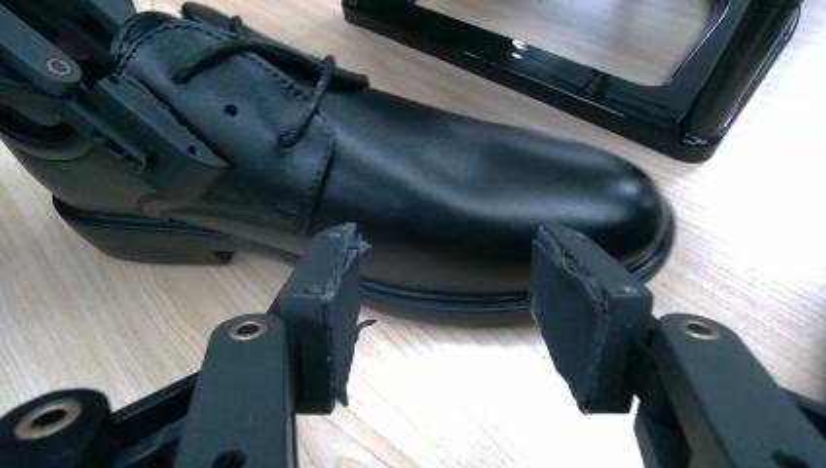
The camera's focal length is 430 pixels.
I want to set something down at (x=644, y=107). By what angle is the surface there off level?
3 degrees
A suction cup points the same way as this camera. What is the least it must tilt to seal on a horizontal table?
33 degrees
